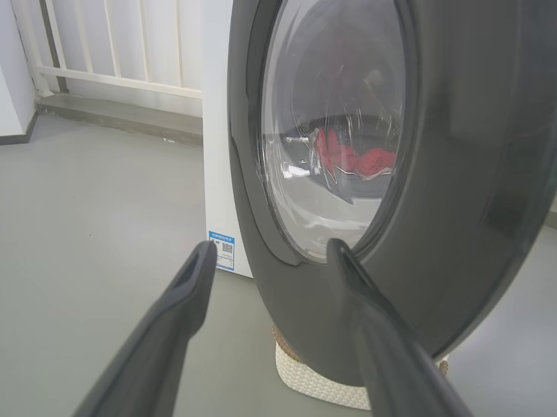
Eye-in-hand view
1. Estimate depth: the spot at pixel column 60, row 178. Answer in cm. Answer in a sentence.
The image puts the spot at pixel column 60, row 178 at a depth of 102.6 cm.
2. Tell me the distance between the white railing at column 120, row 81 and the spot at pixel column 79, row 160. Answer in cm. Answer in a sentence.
The real-world distance between the white railing at column 120, row 81 and the spot at pixel column 79, row 160 is approximately 41.2 cm.
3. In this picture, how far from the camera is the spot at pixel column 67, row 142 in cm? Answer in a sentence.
Measured from the camera, the spot at pixel column 67, row 142 is 128.2 cm away.
